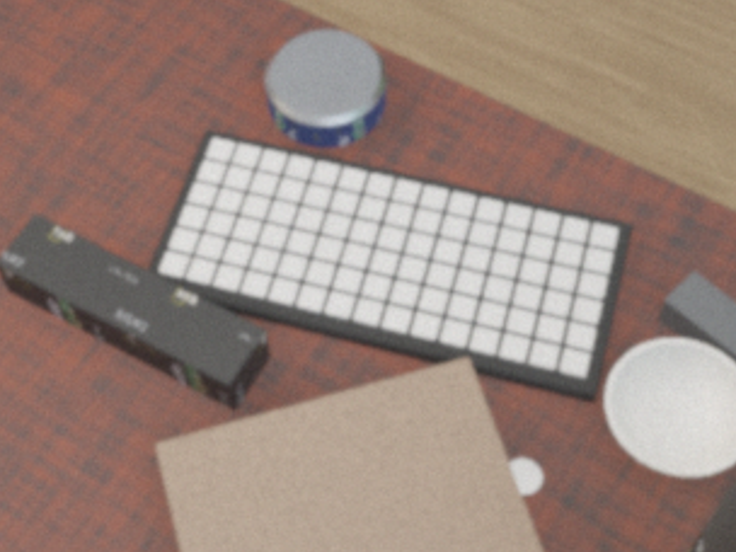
Now find how far the bowl @ (681, 407) is from the box @ (136, 311). Measure in centimetres.
Answer:
34
What is the distance between the keyboard @ (398, 262) and the block @ (722, 325), measured point to point, in centimetres?
Answer:
21
checking depth order, the point at (378, 18) or the bowl @ (681, 407) nearer the camera?
Answer:
bowl @ (681, 407)
What's the camera depth reading for the box @ (136, 311), in centimetres?
Answer:
83
From this vantage point, how far off is the point at (621, 393), in centimetres?
Answer:
82
Does the keyboard @ (398, 262) sit beyond the 150cm mark from the camera? Yes or no?
Answer:
No
